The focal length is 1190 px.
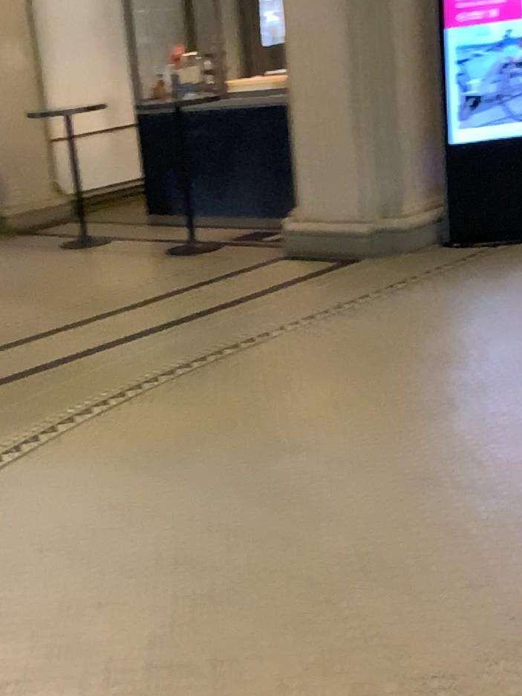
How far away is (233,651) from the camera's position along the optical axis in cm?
308

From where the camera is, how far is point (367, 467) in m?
4.24

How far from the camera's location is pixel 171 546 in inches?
148

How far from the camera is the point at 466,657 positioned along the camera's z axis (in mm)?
2957

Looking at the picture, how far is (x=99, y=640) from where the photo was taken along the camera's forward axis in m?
3.19

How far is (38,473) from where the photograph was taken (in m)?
4.48

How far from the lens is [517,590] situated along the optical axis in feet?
10.7
